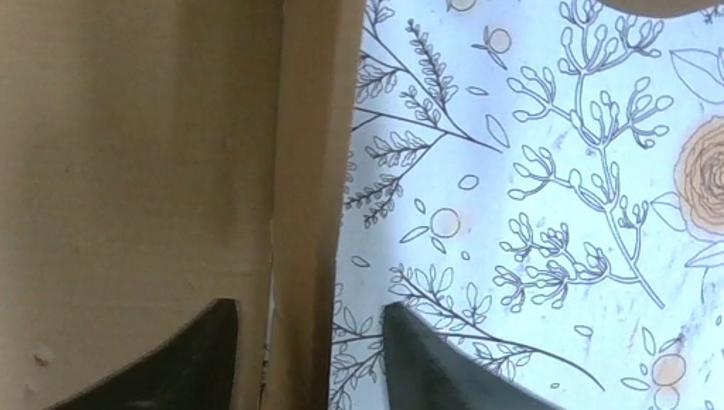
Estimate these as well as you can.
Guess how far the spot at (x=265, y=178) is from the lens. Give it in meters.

About 0.168 m.

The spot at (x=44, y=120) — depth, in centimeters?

15.3 cm.

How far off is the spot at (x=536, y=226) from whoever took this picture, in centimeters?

Somewhere near 19.1 cm.

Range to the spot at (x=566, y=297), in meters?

Roughly 0.195 m.

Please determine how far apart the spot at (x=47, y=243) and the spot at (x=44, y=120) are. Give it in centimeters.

The distance is about 3.2 cm.

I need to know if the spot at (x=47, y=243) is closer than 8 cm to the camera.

Nope

